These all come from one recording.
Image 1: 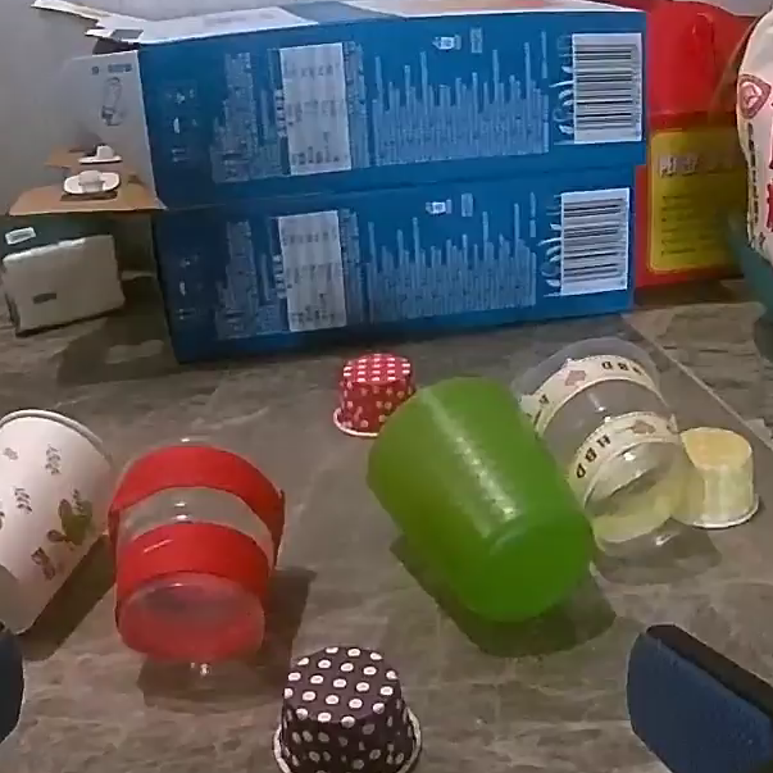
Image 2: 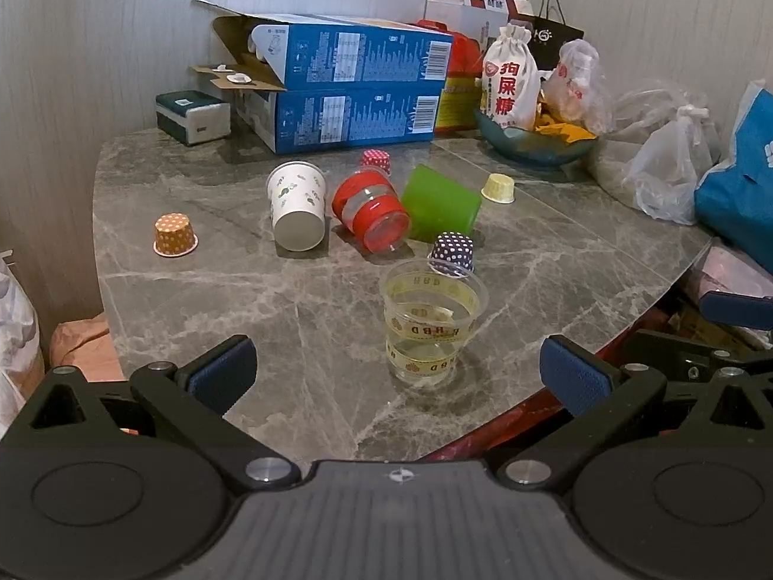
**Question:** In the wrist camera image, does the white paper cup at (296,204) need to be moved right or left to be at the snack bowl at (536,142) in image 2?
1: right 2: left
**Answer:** 1: right

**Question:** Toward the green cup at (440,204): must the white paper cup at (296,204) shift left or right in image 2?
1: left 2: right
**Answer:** 2: right

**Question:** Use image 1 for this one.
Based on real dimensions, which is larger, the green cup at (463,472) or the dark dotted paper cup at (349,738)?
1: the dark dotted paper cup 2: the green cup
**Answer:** 2: the green cup

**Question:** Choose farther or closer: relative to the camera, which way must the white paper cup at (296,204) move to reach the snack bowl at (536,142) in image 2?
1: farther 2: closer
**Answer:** 1: farther

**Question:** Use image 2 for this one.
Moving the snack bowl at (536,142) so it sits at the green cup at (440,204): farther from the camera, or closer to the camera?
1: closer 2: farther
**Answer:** 1: closer

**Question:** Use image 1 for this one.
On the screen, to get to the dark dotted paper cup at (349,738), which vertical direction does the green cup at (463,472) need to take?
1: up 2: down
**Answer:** 2: down

